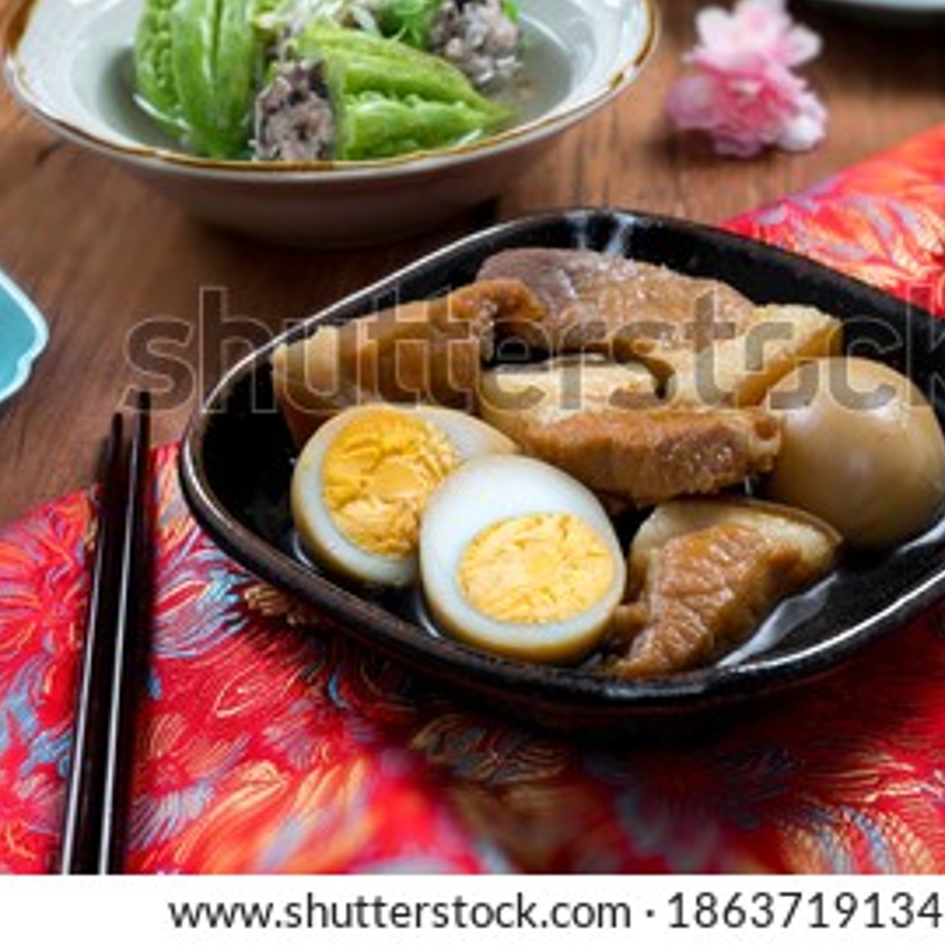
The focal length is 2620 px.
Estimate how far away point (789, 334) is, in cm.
71.2
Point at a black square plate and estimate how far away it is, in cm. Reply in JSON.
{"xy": [806, 624], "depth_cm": 66.2}
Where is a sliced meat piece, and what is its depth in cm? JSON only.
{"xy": [621, 306], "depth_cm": 73.3}
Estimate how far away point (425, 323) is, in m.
0.705
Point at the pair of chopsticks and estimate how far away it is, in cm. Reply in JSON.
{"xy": [113, 656], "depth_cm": 67.0}
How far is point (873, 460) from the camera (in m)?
0.669
